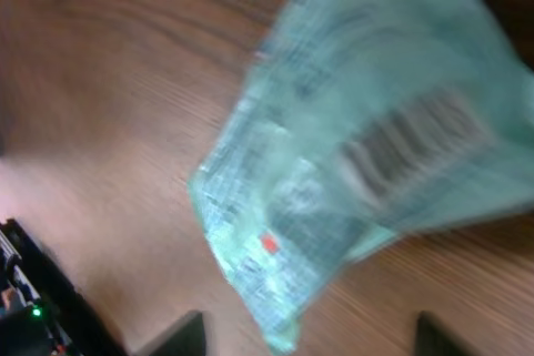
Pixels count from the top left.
in gripper frame, up/down to the pale green plastic packet at column 423, row 78?
Up 64 millimetres

How far sideways must you move the gripper to be aligned with the pale green plastic packet at column 423, row 78?
Right 22 millimetres

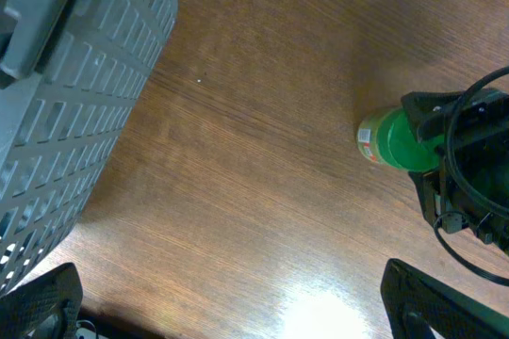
in gripper frame, up/down to the grey slatted basket at column 51, row 121?
Up 18 millimetres

How far sideways must you move the gripper to be aligned with the grey slatted basket at column 51, row 121?
Left 110 millimetres

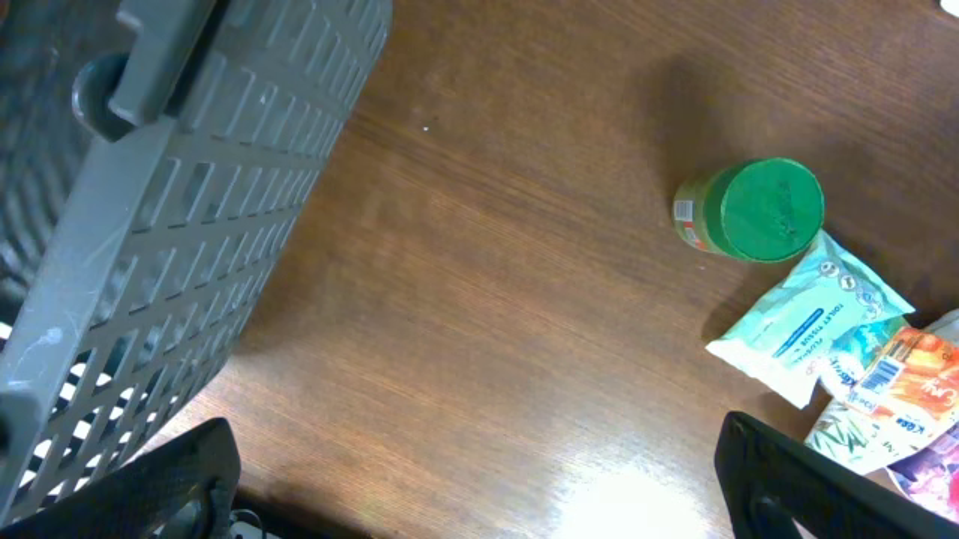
in gripper frame, up/down to the grey slotted basket at column 191, row 189?
Up 22 millimetres

How far sideways must you move the gripper to be aligned with the grey slotted basket at column 191, row 189?
Left 104 millimetres

